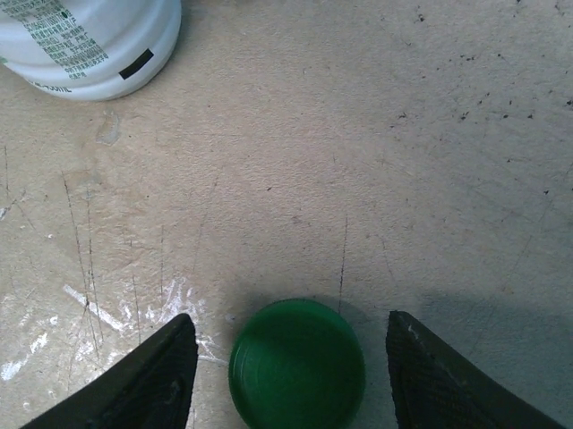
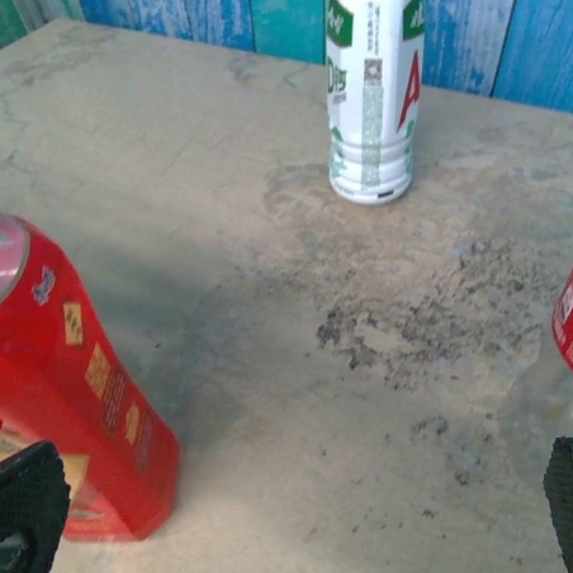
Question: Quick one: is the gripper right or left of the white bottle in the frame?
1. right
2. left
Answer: 2

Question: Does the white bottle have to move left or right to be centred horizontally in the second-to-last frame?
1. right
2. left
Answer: 1

